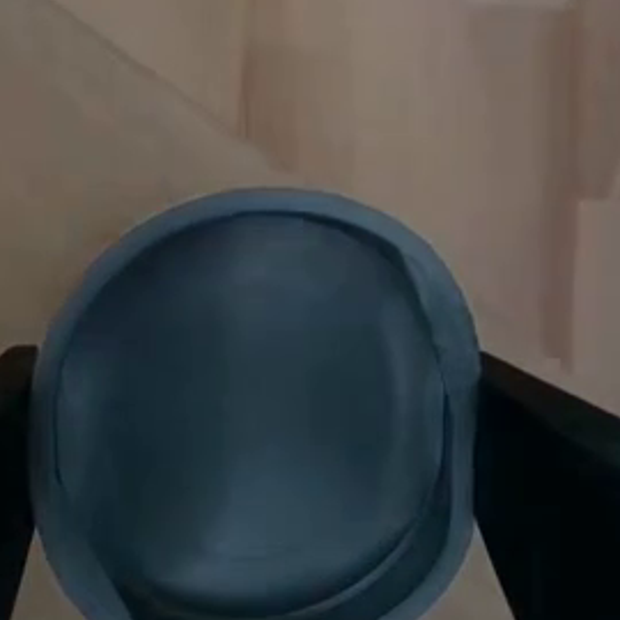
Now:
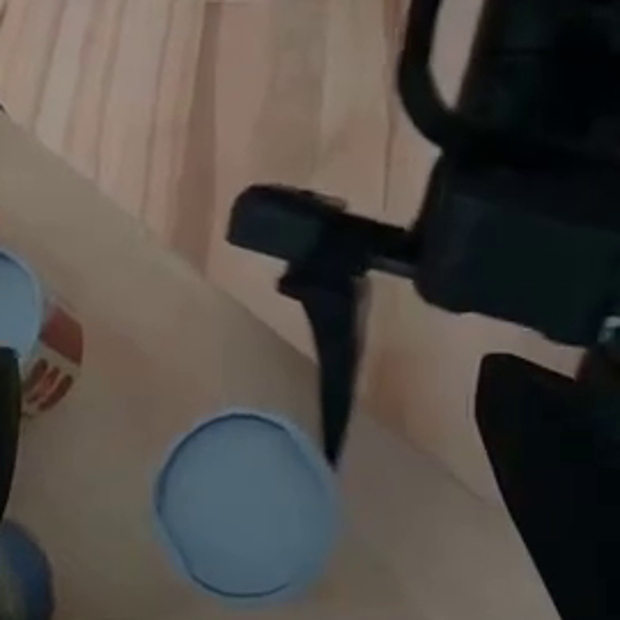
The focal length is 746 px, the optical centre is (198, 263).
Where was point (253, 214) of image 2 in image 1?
moved
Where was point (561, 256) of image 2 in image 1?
moved
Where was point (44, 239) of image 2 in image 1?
out of view
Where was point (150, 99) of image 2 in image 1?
out of view
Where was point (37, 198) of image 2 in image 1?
out of view
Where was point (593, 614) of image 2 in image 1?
on the gripper
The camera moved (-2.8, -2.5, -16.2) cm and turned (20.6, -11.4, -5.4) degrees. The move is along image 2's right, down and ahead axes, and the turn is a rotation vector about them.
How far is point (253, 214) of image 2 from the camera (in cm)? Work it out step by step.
In image 1: it moved, so can't triangulate
Depth ~ 25.3 cm
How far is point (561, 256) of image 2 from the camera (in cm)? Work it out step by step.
In image 1: it moved, so can't triangulate
Depth ~ 18.1 cm
